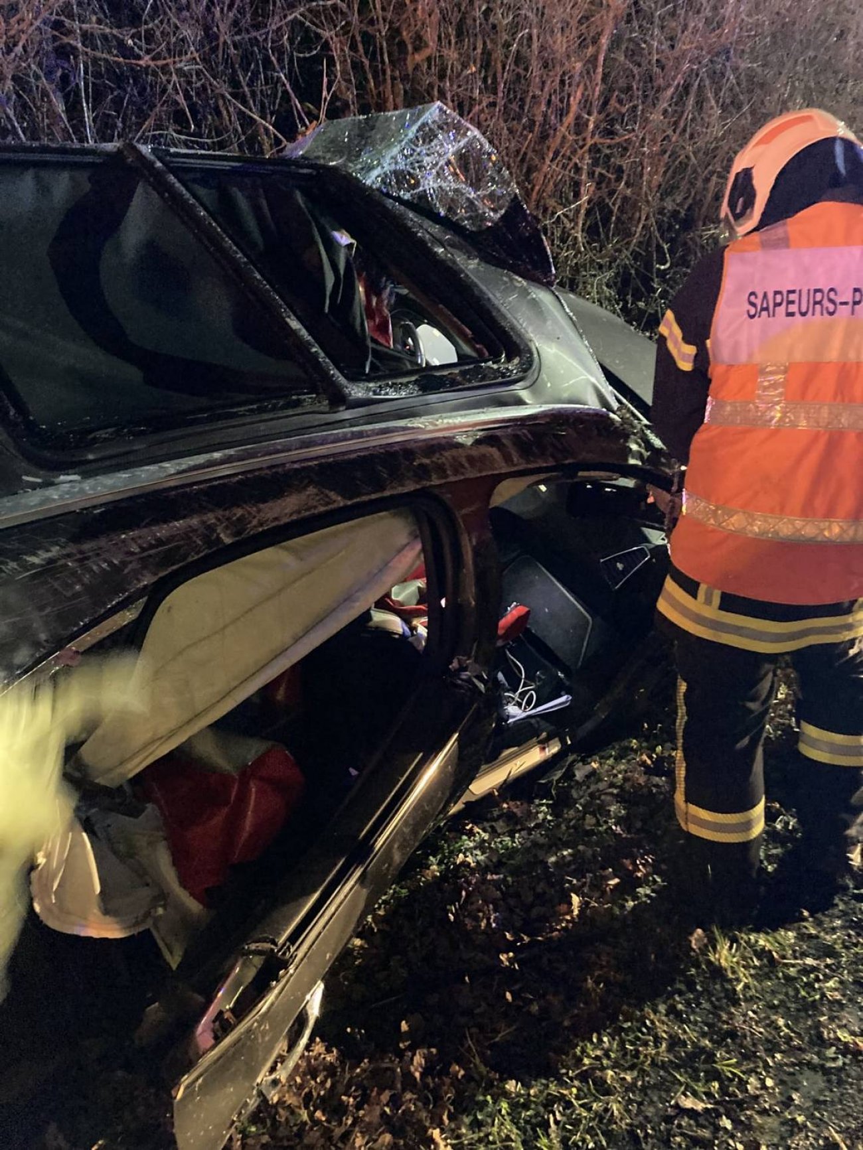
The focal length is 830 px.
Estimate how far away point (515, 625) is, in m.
2.451
